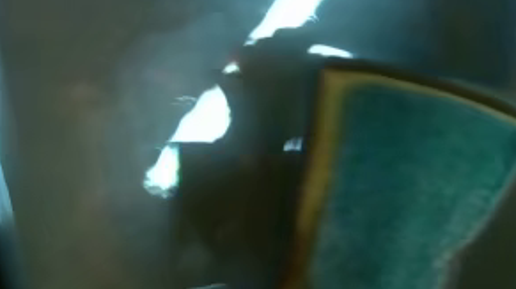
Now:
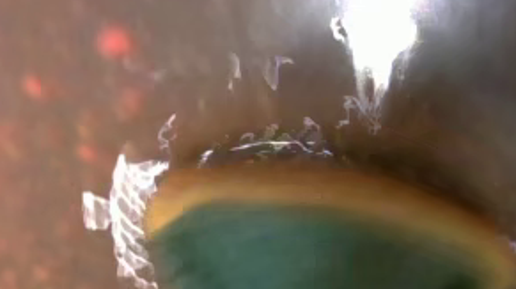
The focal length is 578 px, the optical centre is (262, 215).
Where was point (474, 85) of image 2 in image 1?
[439, 58]
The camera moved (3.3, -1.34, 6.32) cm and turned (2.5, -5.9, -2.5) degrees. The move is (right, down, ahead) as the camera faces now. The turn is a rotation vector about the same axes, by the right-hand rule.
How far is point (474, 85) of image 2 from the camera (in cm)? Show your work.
In image 1: (439, 58)
Lens distortion: small
Corrected for the turn = (439, 58) rotated by (-2.5, 5.9, 2.5) degrees = (511, 89)
Parallax in x = 511 − 474 = 37 px
Pixels from centre = 511 − 262 = 249 px
Depth = (focal length × move right − pixels from centre × move ahead) ÷ parallax = (578 × 3.3 − 249 × 6.32) ÷ 37 = (1907.4 − 1573.68) ÷ 37 = 333.72 ÷ 37 = 9.0 cm
